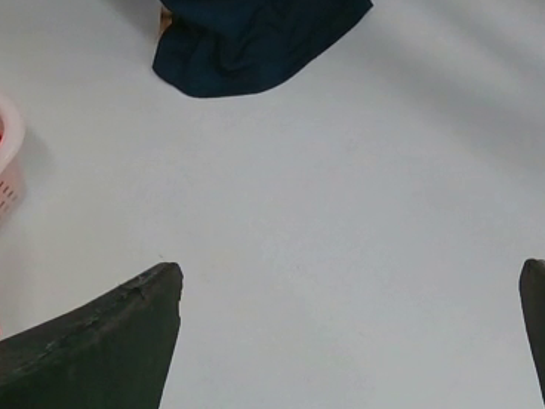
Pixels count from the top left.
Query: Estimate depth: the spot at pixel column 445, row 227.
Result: Depth: 0.494 meters.
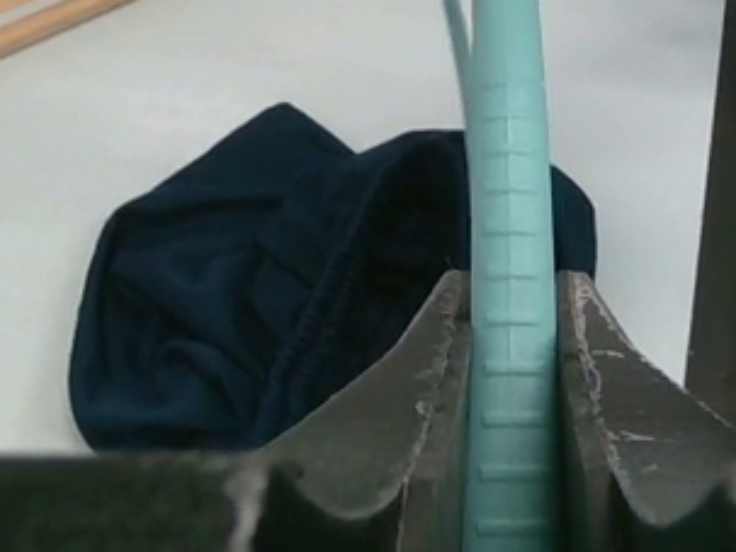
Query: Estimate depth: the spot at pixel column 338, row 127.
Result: Depth: 0.598 meters.
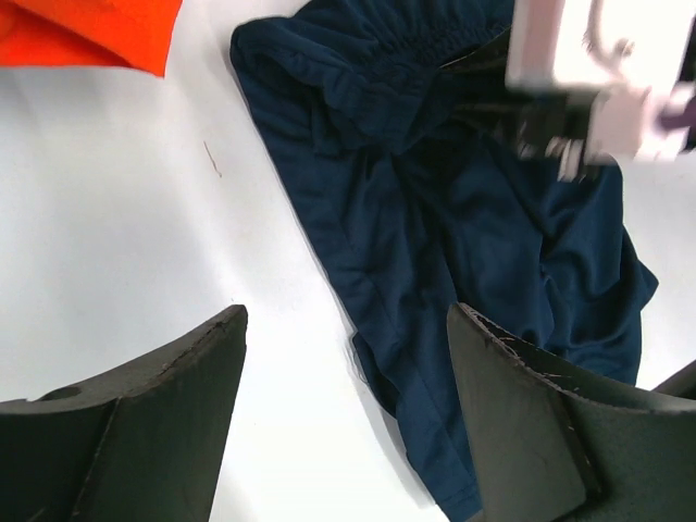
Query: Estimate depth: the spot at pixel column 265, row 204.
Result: Depth: 0.287 meters.
